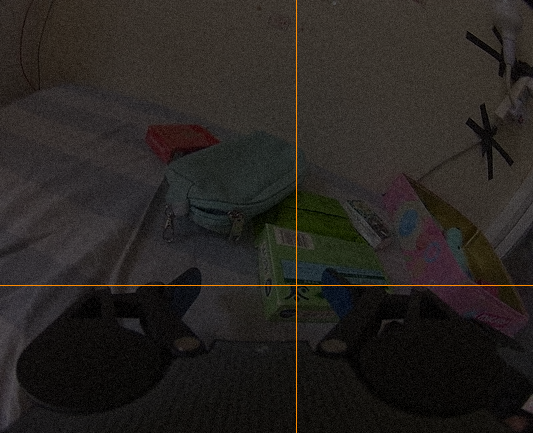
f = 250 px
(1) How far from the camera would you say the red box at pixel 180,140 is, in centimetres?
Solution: about 27.4 centimeters
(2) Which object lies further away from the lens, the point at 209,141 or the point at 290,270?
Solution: the point at 209,141
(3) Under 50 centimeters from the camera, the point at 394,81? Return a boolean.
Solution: true
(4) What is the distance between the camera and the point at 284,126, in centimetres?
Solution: about 42.6 centimeters
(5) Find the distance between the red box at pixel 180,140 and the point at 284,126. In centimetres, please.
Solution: about 21.7 centimeters
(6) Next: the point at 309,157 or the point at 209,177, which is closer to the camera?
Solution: the point at 209,177
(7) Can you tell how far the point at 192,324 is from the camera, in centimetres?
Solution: about 15.0 centimeters
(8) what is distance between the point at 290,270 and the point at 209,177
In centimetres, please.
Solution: about 10.6 centimeters
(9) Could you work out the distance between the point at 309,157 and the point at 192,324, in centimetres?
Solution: about 38.3 centimeters
